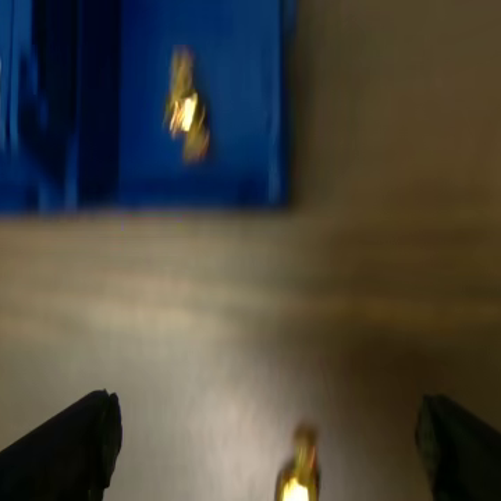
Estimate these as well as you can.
Please state the horizontal and vertical adjustment that aligns the gripper's axis with the gold candy at (297, 473).
Options: 0.009 metres to the right, 0.122 metres down | 0.009 metres to the right, 0.122 metres up
Answer: 0.009 metres to the right, 0.122 metres down
Compute the distance along the gripper's forward axis from the finger tips to the gold candy at (297, 473).
Options: 0.069 metres | 0.034 metres | 0.049 metres | 0.024 metres
Answer: 0.069 metres
